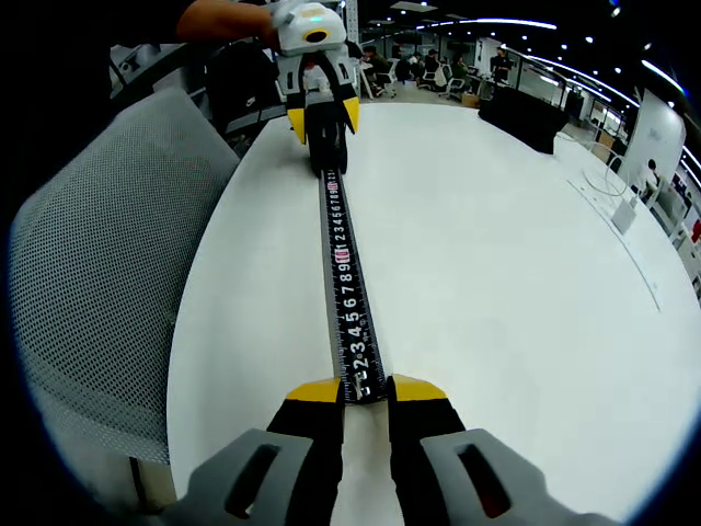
From the viewpoint of this photo, the blade located at [345, 297] is 15.2cm away.
The estimated distance from the spot at [530, 319] to the blade located at [345, 297] is 14.2cm.
By my estimate, the spot at [530, 319] is 14.0cm from the camera.
The estimated depth of the spot at [347, 315] from the camera is 14.3cm.
Between the spot at [507, 315] and the spot at [296, 191], the more distant from the lens is the spot at [296, 191].
